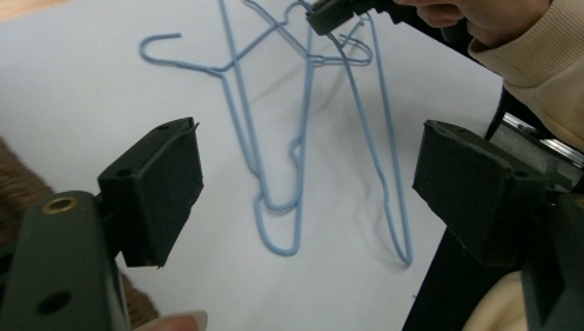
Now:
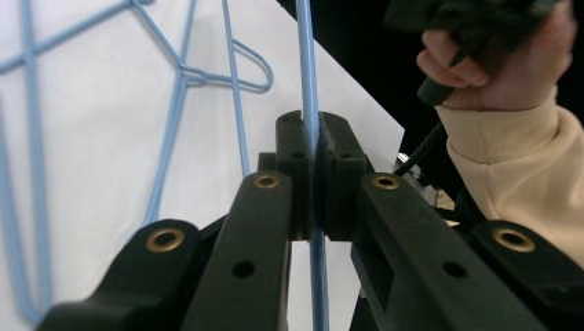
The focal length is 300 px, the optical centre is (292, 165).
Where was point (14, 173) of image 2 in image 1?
[238, 113]
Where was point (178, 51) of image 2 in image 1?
[306, 47]
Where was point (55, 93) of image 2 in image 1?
[248, 77]
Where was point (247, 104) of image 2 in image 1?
[355, 72]
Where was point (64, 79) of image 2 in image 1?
[250, 70]
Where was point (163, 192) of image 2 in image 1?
[307, 123]
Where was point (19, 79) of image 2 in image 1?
[233, 72]
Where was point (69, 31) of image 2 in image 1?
[249, 46]
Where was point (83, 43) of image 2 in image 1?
[256, 51]
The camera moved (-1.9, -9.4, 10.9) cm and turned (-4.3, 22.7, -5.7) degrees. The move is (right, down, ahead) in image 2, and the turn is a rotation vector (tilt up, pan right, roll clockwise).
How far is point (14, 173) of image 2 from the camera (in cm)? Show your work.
Match in image 1: (238, 113)
Lens distortion: small
Corrected for the turn = (238, 113) rotated by (4.3, -22.7, 5.7) degrees = (104, 65)
Disparity in y = 65 − 173 = -108 px
Pixels from centre = 65 − 165 = -100 px
Depth = (focal length × move down − pixels from centre × move ahead) / disparity = (300 × (-9.4) − (-100) × 10.9) / (-108) = (-2820 − (-1090)) / (-108) = -1730 / (-108) = 16.0 cm
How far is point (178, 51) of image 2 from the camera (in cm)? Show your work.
Match in image 1: (306, 47)
Lens distortion: small
Corrected for the turn = (306, 47) rotated by (4.3, -22.7, 5.7) degrees = (196, 8)
Disparity in y = 8 − 51 = -43 px
Pixels from centre = 8 − 165 = -157 px
Depth = (focal length × move down − pixels from centre × move ahead) / disparity = (300 × (-9.4) − (-157) × 10.9) / (-43) = (-2820 − (-1711.3)) / (-43) = -1108.7 / (-43) = 25.8 cm
